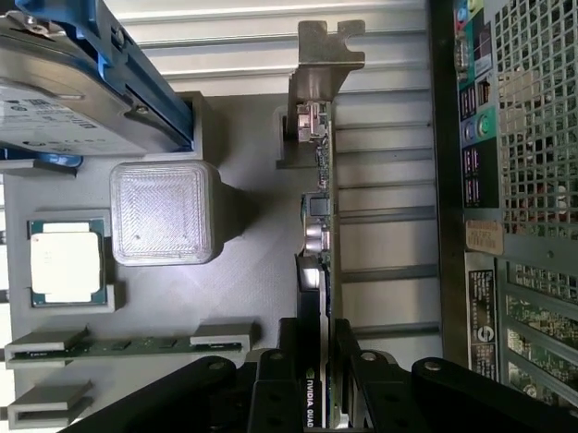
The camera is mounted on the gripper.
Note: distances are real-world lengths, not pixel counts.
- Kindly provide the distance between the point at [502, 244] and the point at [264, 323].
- 5.8 inches
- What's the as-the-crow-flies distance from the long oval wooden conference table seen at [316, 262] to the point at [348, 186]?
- not in frame
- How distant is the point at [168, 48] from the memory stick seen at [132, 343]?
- 7.7 inches
